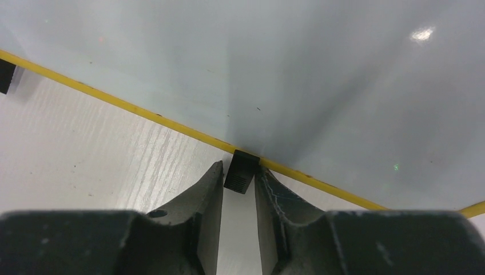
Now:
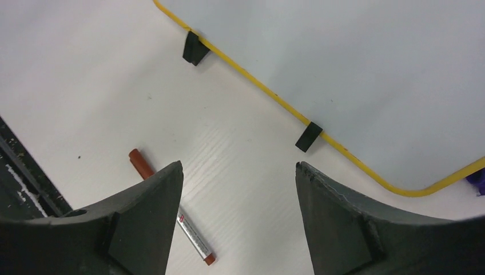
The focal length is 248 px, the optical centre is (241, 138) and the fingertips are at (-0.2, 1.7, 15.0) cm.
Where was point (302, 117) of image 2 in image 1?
[218, 141]
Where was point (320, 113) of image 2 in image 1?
[247, 135]
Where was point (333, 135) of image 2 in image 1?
[279, 161]
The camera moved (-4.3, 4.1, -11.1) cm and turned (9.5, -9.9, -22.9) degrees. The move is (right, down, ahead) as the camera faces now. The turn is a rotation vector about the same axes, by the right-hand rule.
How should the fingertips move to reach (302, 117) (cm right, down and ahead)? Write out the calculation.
Match in image 1: (218, 141)
Lens distortion: small
Corrected for the turn = (218, 141) rotated by (-9.5, 9.9, 22.9) degrees = (252, 181)
Shift in y = 181 − 117 = 64 px
Pixels from centre = 181 − 138 = 43 px
Depth = (focal length × move down − pixels from centre × move ahead) / shift = (248 × 4.1 − 43 × (-11.1)) / 64 = (1016.8 − (-477.3)) / 64 = 1494.1 / 64 = 23.3 cm
Right of the camera = (x − centre x) × depth / focal length = (302 − 241) × 23.3 / 248 = 5.7 cm
Down from the camera = (y − centre y) × depth / focal length = (117 − 138) × 23.3 / 248 = -2.0 cm
From the fingertips = (right, down, depth) − fingertips = (5.7, -2.0, 23.3) − (-0.2, 1.7, 15.0) = (5.9, -3.7, 8.3) cm
Would the fingertips close on that exact spot? no
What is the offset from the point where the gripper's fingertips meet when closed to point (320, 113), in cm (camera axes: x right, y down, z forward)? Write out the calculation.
Match in image 1: (247, 135)
Lens distortion: small
Corrected for the turn = (247, 135) rotated by (-9.5, 9.9, 22.9) degrees = (282, 187)
Shift in y = 187 − 113 = 74 px
Pixels from centre = 187 − 138 = 49 px
Depth = (focal length × move down − pixels from centre × move ahead) / shift = (248 × 4.1 − 49 × (-11.1)) / 74 = (1016.8 − (-543.9)) / 74 = 1560.7 / 74 = 21.1 cm
Right of the camera = (x − centre x) × depth / focal length = (320 − 241) × 21.1 / 248 = 6.7 cm
Down from the camera = (y − centre y) × depth / focal length = (113 − 138) × 21.1 / 248 = -2.1 cm
From the fingertips = (right, down, depth) − fingertips = (6.7, -2.1, 21.1) − (-0.2, 1.7, 15.0) = (6.9, -3.8, 6.1) cm
Would the fingertips close on that exact spot? no
